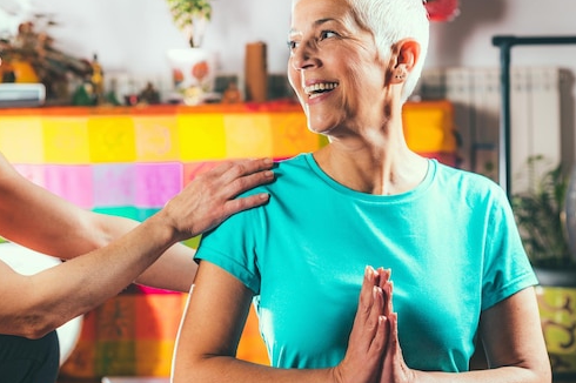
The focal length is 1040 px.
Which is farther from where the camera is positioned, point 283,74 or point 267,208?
point 283,74

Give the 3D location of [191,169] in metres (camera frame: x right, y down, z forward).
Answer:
(-0.32, -0.07, 3.45)

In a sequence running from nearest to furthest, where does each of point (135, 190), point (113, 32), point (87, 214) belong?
point (87, 214), point (135, 190), point (113, 32)

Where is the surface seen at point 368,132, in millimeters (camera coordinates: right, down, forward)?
(109, -80, 1405)

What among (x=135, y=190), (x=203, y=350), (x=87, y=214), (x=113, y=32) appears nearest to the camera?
(x=203, y=350)

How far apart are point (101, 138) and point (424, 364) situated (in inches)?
89.8

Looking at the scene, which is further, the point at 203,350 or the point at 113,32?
the point at 113,32

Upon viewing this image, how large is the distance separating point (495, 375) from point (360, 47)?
1.51ft

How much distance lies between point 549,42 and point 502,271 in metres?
2.16

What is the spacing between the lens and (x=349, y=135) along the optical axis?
140 cm

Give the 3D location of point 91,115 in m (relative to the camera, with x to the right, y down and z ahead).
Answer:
(-0.66, -0.25, 3.47)

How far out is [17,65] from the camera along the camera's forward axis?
3.73 m

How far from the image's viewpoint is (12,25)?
399 cm

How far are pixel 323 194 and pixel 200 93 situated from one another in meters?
2.40

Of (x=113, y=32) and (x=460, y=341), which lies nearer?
(x=460, y=341)

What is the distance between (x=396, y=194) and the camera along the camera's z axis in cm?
141

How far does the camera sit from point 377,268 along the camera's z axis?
1.34 m

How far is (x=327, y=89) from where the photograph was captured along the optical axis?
138 cm

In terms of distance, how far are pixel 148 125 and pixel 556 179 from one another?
1.54m

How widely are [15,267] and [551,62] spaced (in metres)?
2.41

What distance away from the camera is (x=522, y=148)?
4113 millimetres

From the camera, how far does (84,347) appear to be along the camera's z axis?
3.51m

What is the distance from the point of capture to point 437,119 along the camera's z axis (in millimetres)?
3529
